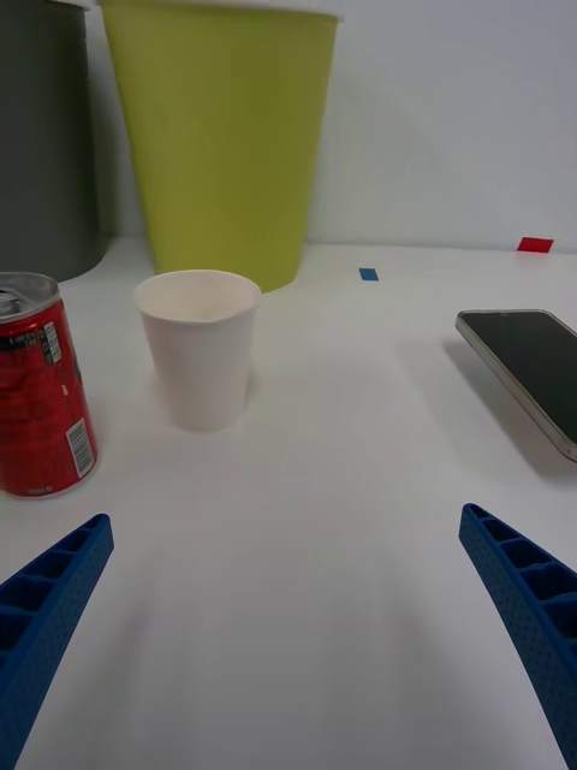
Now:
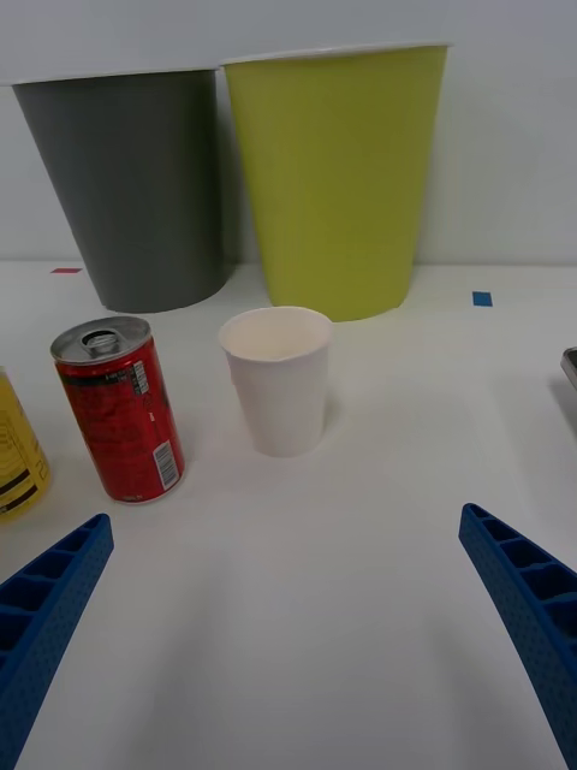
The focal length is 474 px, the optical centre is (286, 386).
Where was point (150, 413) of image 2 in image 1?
[63, 386]
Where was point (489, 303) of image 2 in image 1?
[376, 278]
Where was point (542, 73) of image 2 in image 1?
[412, 65]
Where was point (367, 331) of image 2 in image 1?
[267, 304]
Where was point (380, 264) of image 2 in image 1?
[277, 236]
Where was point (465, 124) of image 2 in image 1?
[346, 105]
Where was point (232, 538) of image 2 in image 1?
[168, 520]
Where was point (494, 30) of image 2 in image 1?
[371, 17]
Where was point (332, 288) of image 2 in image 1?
[229, 260]
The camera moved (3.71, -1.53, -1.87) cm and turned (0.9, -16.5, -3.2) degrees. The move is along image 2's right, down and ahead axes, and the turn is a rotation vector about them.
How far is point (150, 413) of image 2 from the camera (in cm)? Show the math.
In image 1: (63, 386)
Lens distortion: small
Corrected for the turn = (63, 386) rotated by (-0.9, 16.5, 3.2) degrees = (214, 385)
Disparity in x = 214 - 150 = 64 px
Pixels from centre = 214 - 286 = -72 px
Depth = (focal length * move right - pixels from centre * move ahead) / disparity = (474 * 3.71 - (-72) * (-1.87)) / 64 = (1758.54 - 134.64) / 64 = 1623.9 / 64 = 25.4 cm
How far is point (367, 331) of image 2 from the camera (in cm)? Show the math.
In image 1: (267, 304)
Lens distortion: small
Corrected for the turn = (267, 304) rotated by (-0.9, 16.5, 3.2) degrees = (410, 312)
Disparity in x = 410 - 367 = 43 px
Pixels from centre = 410 - 286 = 124 px
Depth = (focal length * move right - pixels from centre * move ahead) / disparity = (474 * 3.71 - 124 * (-1.87)) / 43 = (1758.54 - (-231.88)) / 43 = 1990.42 / 43 = 46.3 cm
